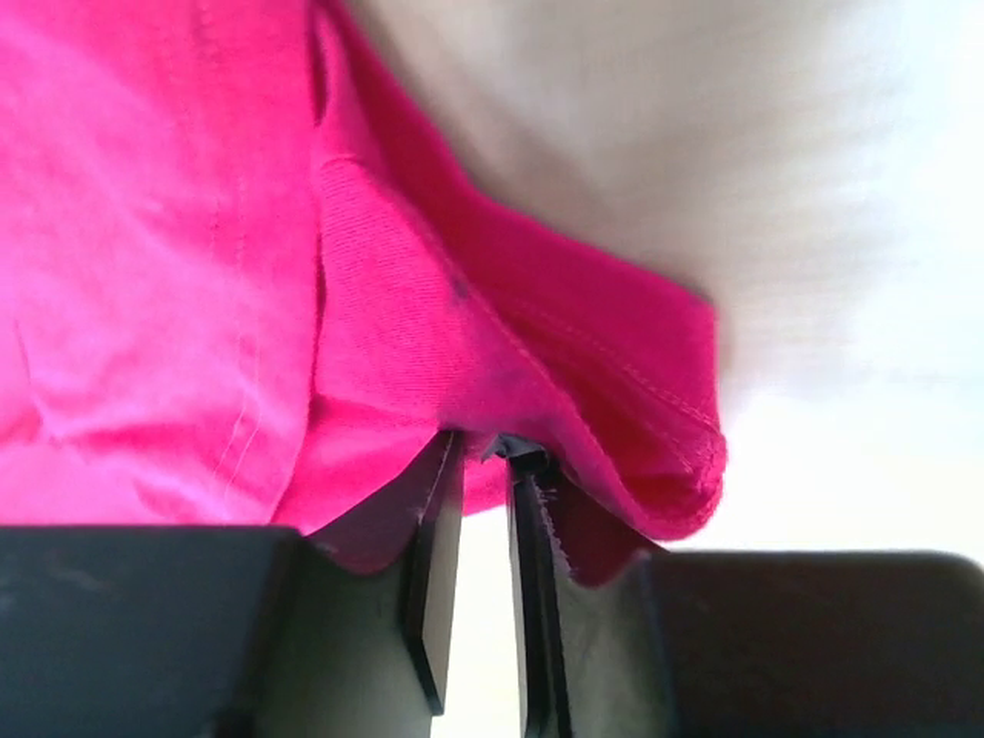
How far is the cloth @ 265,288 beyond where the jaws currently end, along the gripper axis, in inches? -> about 0.8 in
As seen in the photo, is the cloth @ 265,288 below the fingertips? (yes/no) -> no
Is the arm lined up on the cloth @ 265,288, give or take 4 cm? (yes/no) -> no
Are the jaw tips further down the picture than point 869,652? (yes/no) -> no
